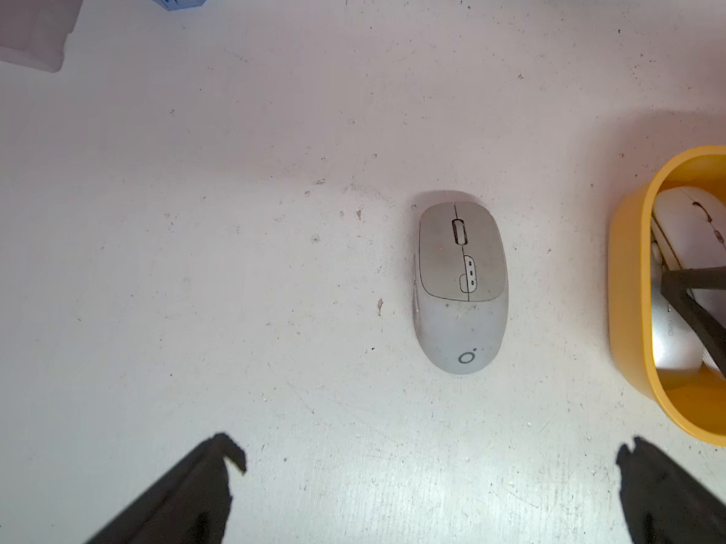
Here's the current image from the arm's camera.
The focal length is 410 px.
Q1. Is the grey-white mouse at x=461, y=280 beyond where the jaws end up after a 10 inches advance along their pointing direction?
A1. no

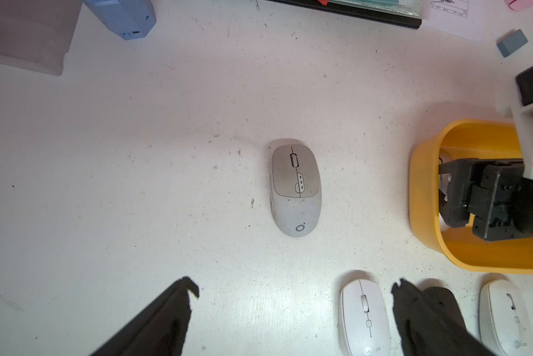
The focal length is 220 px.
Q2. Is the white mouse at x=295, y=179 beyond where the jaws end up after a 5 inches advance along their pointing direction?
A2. yes

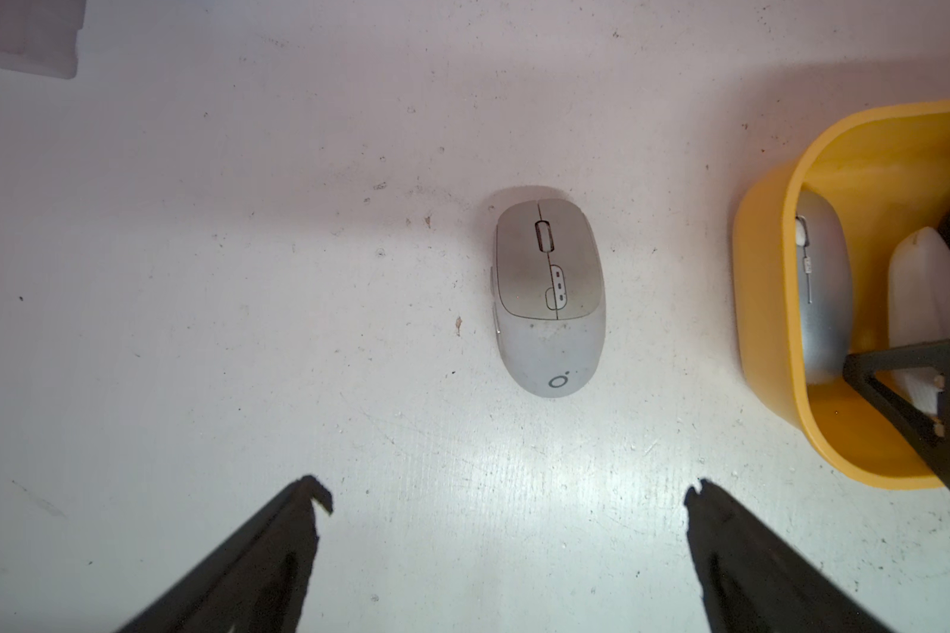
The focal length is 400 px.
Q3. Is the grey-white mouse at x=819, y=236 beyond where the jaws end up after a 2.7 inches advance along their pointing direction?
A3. yes

